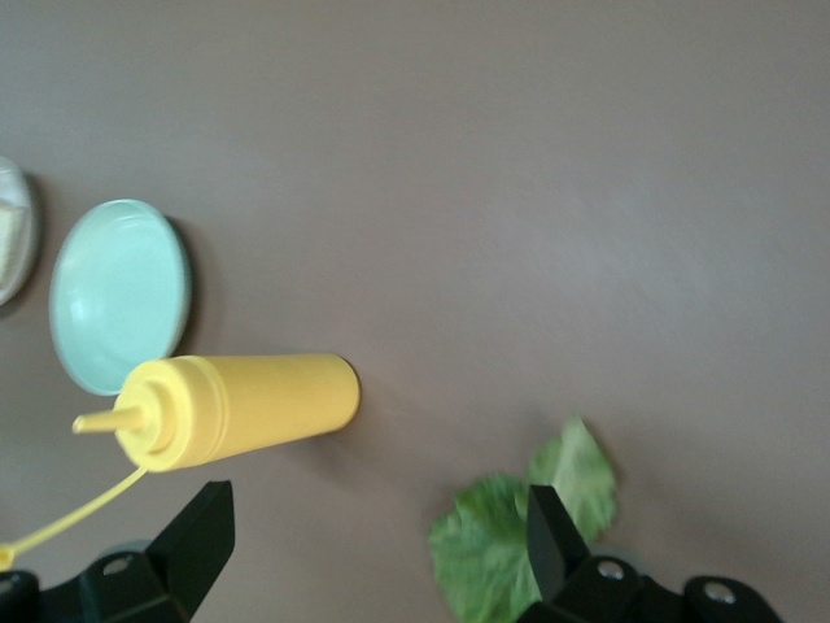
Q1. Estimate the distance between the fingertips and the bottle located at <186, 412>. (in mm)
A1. 145 mm

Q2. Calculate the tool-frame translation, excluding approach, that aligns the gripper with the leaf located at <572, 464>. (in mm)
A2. 106 mm right, then 48 mm down

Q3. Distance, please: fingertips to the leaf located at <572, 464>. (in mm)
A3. 179 mm

